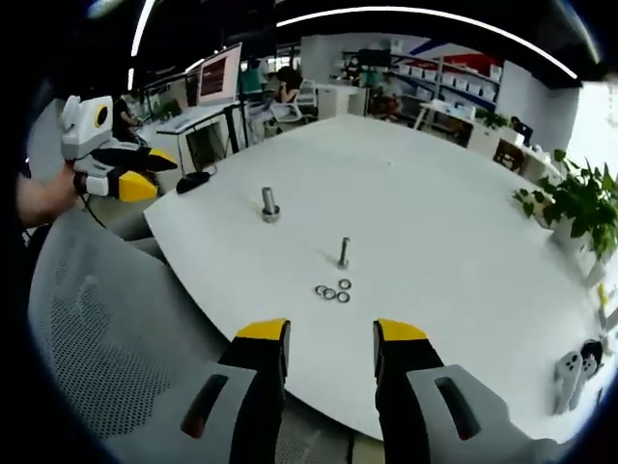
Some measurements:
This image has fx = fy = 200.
The camera sees the surface at (323, 104) at a depth of 10.0 feet.
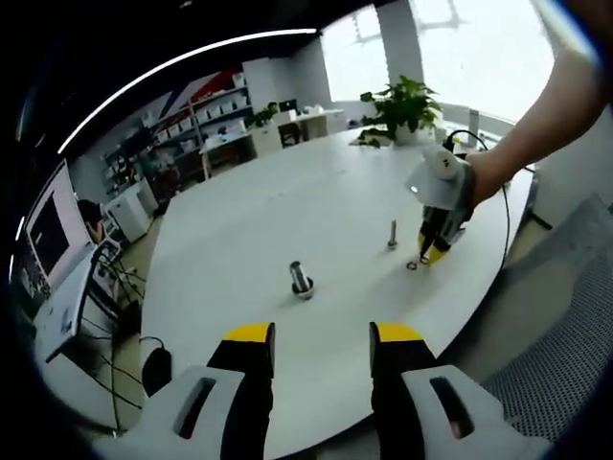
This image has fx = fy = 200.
The camera sees the surface at (426, 292) at a depth of 0.9 feet.
